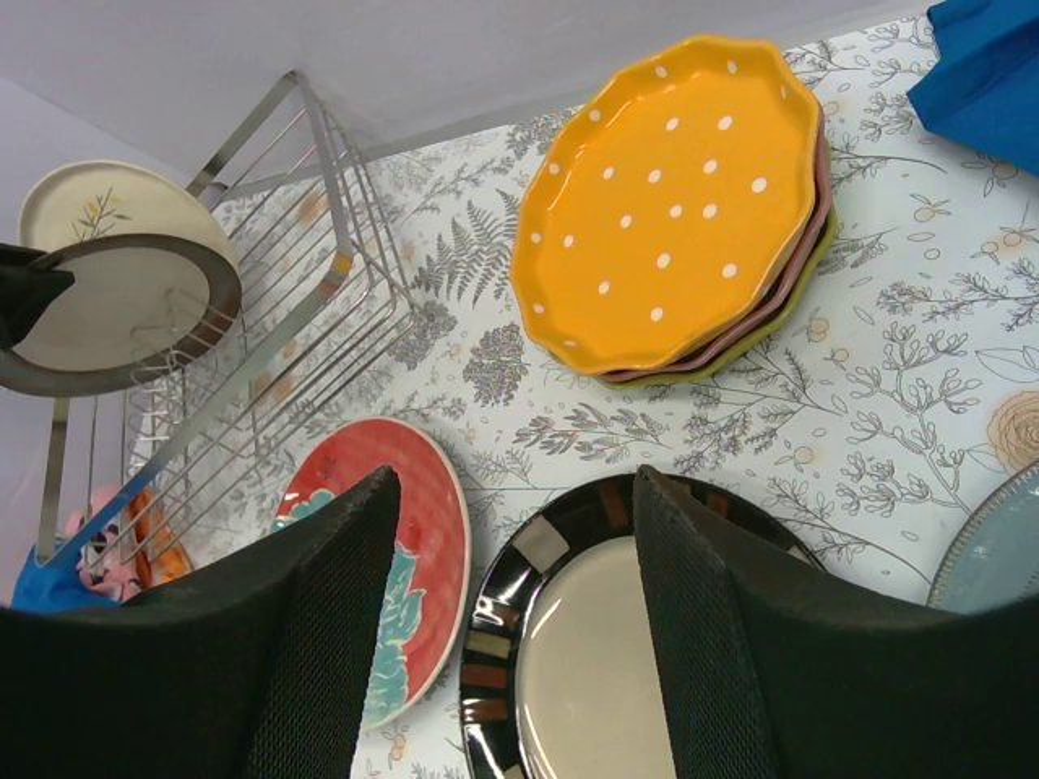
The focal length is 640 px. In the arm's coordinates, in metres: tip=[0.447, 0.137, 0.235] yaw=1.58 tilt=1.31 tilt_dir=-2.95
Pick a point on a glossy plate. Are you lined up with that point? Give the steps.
Glossy plate: pixel (669, 202)
Going straight down, the gripper lands at: (774, 568)
Offset right in the image ≈ -0.014 m
Offset up in the image ≈ 0.194 m
Image right, in the arm's axes = (cos(yaw), sin(yaw)) = (cos(1.58), sin(1.58)) = (-0.009, 1.000)
Image up, in the arm's axes = (-sin(yaw), cos(yaw)) = (-1.000, -0.009)
Move = offset right * image right + offset up * image up = -0.014 * (-0.009, 1.000) + 0.194 * (-1.000, -0.009) = (-0.194, -0.016) m
Goal = tip + move = (0.447, 0.137) + (-0.194, -0.016) = (0.253, 0.121) m
Distance to move = sqrt((-0.194)^2 + (-0.016)^2) = 0.195 m
Lined up (within 0.02 m)? 0.195 >= 0.02, so no
